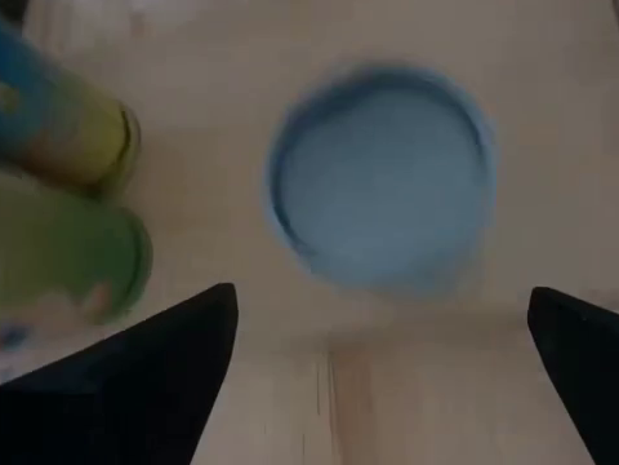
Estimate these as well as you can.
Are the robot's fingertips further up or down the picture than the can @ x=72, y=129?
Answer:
down
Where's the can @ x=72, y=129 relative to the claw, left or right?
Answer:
left
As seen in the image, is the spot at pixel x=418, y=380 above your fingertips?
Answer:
no
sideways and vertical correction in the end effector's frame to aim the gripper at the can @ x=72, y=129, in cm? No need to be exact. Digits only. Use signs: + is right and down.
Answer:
(-15, -4)
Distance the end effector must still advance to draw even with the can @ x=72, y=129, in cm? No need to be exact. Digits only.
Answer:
11
